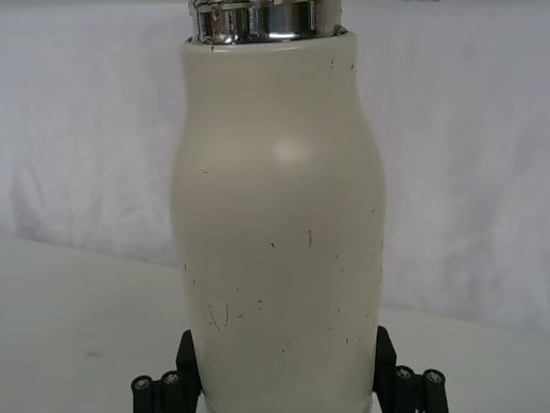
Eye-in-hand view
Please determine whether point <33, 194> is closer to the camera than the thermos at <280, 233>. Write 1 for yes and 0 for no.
0
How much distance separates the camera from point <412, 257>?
~49.6 cm
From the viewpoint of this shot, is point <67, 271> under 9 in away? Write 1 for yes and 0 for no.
0
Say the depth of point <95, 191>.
~59.9 cm
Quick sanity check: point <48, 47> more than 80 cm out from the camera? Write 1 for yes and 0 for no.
0
